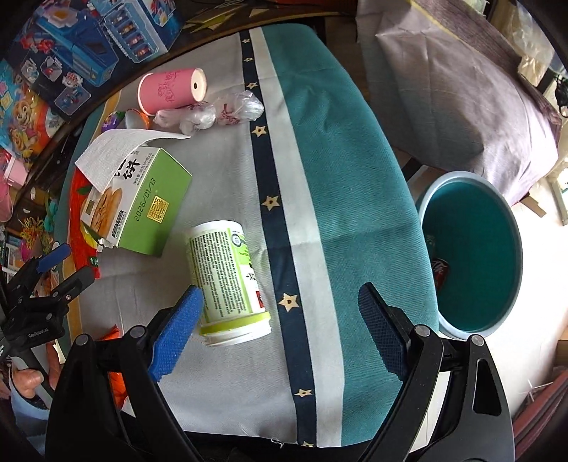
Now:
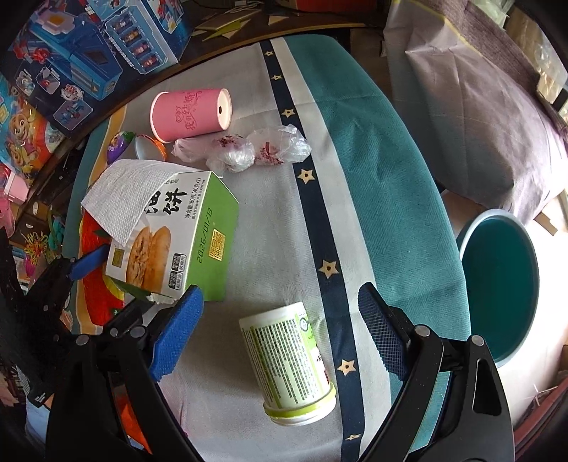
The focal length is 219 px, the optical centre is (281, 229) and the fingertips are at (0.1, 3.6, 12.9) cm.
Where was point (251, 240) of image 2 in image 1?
[208, 183]
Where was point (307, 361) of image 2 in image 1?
[235, 273]
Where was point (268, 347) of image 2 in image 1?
[200, 254]
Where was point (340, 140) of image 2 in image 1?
[293, 103]
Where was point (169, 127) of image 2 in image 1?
[152, 101]
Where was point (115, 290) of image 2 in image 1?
[89, 239]
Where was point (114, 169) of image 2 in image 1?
[105, 136]
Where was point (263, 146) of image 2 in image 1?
[223, 108]
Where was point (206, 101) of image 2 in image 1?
[183, 78]
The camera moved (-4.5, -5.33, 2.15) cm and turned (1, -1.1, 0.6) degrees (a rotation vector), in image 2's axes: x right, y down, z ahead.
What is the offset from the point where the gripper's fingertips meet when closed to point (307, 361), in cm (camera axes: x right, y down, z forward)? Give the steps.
In image 1: (235, 273)
Lens distortion: too large to triangulate
Estimated depth ≈ 12.1 cm
Right of the camera ≈ 1.7 cm
Down from the camera ≈ 8.5 cm
Offset = (right, down, depth) - fingertips = (1.7, 8.5, 12.1) - (0.1, 3.6, 12.9) = (1.6, 4.9, -0.8) cm
Would closing now pinch that exact spot? no
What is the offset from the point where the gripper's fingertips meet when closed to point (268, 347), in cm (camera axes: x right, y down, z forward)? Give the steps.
In image 1: (200, 254)
Lens distortion: too large to triangulate
Estimated depth ≈ 12.4 cm
Right of the camera ≈ -0.8 cm
Down from the camera ≈ 7.5 cm
Offset = (right, down, depth) - fingertips = (-0.8, 7.5, 12.4) - (0.1, 3.6, 12.9) = (-0.9, 3.9, -0.5) cm
Would closing now pinch that exact spot? no
